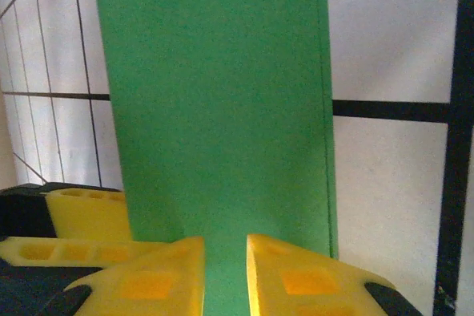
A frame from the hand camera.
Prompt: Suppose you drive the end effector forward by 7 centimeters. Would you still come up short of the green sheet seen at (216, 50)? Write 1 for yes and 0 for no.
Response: 0

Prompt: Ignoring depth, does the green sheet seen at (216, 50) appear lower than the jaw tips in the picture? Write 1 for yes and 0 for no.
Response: 0

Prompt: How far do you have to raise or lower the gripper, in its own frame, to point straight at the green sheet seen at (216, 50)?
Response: up: 5.1 centimeters

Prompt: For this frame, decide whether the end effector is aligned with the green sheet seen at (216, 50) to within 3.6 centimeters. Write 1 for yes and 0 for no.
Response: 0

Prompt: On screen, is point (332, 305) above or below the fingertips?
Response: below

